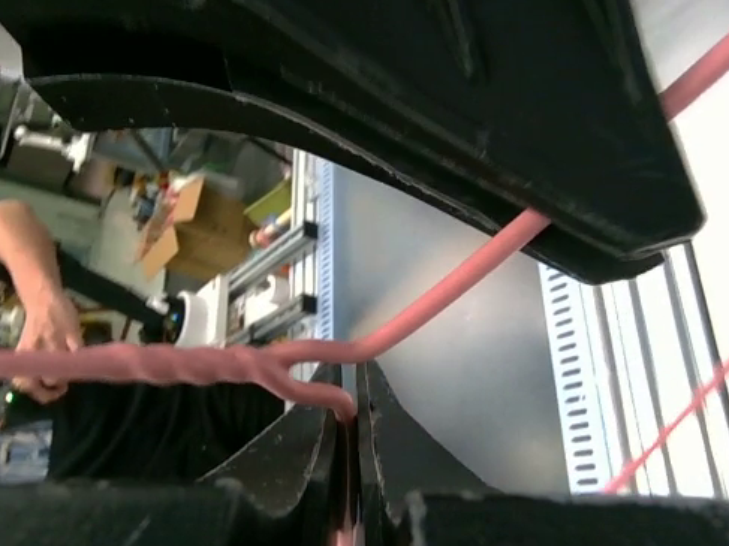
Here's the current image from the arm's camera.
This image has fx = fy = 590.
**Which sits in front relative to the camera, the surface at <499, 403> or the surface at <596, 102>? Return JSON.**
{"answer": "surface at <596, 102>"}

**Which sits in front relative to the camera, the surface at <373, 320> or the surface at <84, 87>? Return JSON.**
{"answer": "surface at <84, 87>"}

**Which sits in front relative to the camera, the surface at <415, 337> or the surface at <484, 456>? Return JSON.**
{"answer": "surface at <484, 456>"}

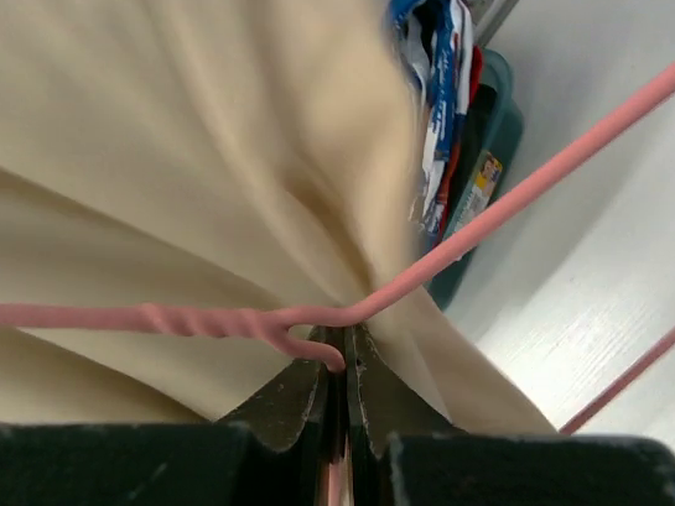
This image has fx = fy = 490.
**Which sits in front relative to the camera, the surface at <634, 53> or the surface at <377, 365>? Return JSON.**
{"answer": "surface at <377, 365>"}

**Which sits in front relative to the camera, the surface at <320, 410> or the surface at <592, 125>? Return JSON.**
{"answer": "surface at <320, 410>"}

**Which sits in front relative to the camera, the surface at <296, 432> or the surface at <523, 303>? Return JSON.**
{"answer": "surface at <296, 432>"}

